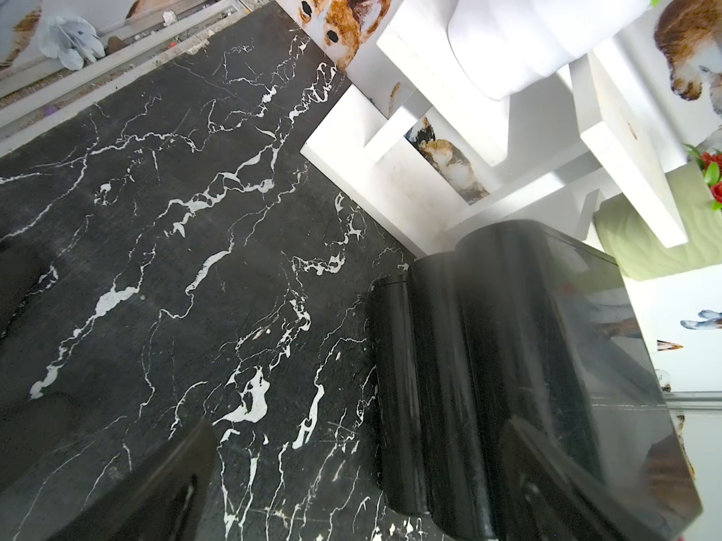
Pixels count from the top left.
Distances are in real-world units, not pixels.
straight-line distance the point at [566, 179] to the point at [497, 59] - 14.5 centimetres.
Euclidean distance the point at [136, 286] to the point at [413, 34] - 28.7 centimetres.
est. distance the point at [8, 126] to the point at [318, 450] - 33.7 centimetres.
front-most of the point at [566, 179], the point at [497, 59] - The point at [497, 59].
